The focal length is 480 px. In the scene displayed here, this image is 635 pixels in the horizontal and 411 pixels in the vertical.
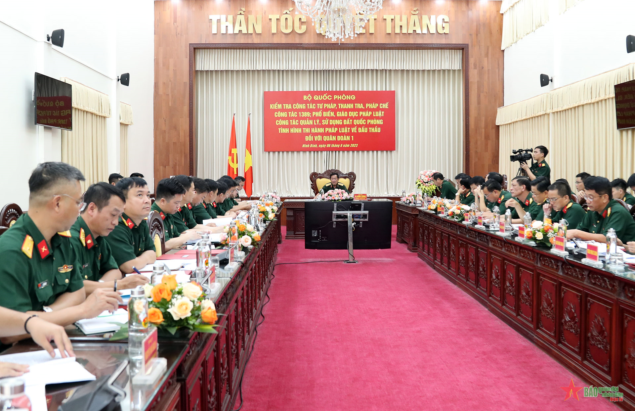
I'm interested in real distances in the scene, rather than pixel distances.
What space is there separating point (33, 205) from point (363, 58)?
9188mm

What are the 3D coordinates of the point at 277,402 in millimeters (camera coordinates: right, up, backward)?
(-205, -1007, -2426)

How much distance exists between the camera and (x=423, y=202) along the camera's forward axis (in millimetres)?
7316

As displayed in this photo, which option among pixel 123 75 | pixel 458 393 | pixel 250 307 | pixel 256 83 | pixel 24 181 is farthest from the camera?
pixel 256 83

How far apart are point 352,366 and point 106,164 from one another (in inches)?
220

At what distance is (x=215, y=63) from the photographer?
9.91 meters

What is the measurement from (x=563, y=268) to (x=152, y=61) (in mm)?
8823

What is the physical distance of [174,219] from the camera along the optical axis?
4012 millimetres

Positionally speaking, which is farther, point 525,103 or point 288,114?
point 288,114

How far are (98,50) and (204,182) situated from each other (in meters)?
3.45

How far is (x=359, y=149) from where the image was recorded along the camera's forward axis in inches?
411

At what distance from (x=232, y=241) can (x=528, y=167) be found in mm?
4935

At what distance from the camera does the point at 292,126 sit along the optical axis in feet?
34.0

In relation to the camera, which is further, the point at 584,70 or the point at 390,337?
the point at 584,70

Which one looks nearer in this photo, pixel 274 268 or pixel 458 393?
pixel 458 393

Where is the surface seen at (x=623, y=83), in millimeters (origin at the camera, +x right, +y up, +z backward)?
(3696, 1473, -5746)

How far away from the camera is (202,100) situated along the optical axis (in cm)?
1028

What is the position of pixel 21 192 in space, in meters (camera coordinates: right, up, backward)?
(-3.00, 0.14, -4.82)

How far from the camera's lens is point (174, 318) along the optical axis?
52.5 inches

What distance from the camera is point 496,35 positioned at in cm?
987

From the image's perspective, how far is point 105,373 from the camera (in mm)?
1133

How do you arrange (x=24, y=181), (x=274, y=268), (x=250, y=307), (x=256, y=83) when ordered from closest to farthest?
(x=250, y=307), (x=24, y=181), (x=274, y=268), (x=256, y=83)

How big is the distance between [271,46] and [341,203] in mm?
4804
